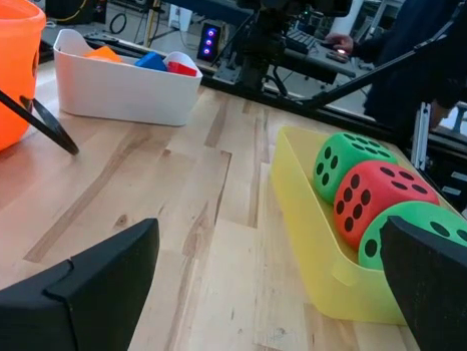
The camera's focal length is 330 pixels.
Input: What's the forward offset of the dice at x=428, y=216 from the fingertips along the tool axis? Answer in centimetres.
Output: 15.6 centimetres.
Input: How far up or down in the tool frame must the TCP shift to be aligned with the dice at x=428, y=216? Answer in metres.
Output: Down 0.075 metres.
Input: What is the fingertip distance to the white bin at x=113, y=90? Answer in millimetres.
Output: 395 millimetres.
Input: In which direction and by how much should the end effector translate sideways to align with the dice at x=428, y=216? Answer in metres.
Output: Right 0.155 metres.
